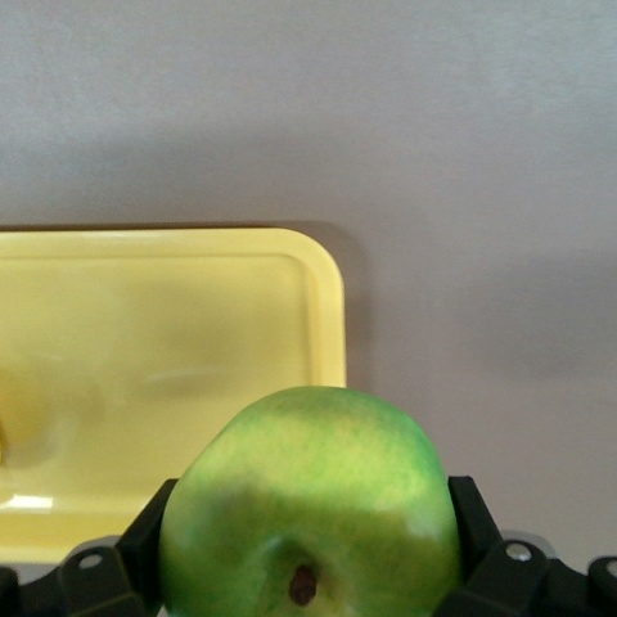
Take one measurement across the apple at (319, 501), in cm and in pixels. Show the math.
True size ~ 7.2 cm
Endpoints: (167, 501), (450, 501)
Size in the image = 450 - 167 = 283 px
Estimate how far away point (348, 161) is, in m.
0.289
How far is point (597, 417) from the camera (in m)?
0.346
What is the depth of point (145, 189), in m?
0.300
